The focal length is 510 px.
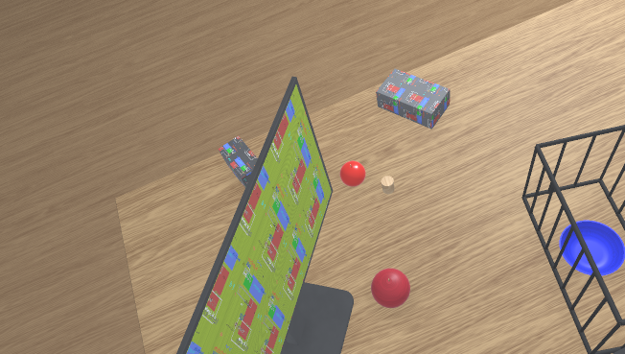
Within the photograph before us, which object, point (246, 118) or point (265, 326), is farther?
point (246, 118)

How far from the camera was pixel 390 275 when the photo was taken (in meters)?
1.055

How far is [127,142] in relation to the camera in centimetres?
241.4

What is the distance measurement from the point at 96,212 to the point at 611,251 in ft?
6.338

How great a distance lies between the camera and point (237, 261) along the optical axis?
0.733 meters

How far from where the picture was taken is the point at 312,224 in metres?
1.028

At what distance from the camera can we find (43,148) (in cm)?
250.2

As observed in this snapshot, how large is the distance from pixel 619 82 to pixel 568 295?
61.8 cm

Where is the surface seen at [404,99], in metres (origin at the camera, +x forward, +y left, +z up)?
(1.330, -0.239, 0.203)

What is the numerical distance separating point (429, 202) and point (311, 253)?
34.3cm

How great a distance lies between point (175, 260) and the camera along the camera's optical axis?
1.273m

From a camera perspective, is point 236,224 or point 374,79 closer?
point 236,224

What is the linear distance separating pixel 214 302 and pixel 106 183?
1.790m

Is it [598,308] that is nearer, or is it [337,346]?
[598,308]

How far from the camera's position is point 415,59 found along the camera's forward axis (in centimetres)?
234.5

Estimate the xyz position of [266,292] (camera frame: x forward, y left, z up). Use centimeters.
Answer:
(85.2, 7.5, -19.0)

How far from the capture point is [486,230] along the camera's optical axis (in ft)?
3.760
